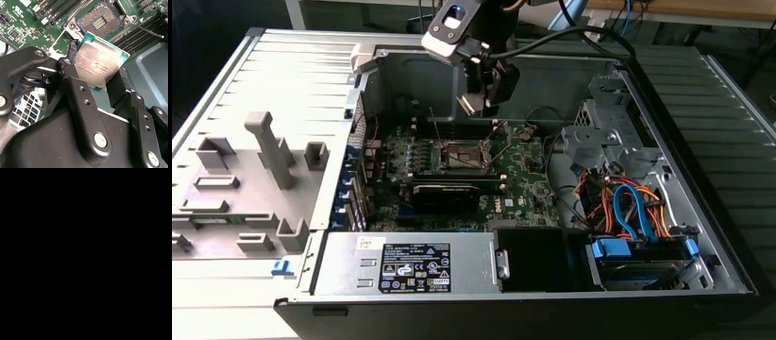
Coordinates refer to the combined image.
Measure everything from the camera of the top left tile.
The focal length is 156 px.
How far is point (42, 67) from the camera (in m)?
0.108
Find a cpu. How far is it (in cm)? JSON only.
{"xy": [101, 63], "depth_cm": 14.4}
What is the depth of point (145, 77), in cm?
23.8
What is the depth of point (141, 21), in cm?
24.8
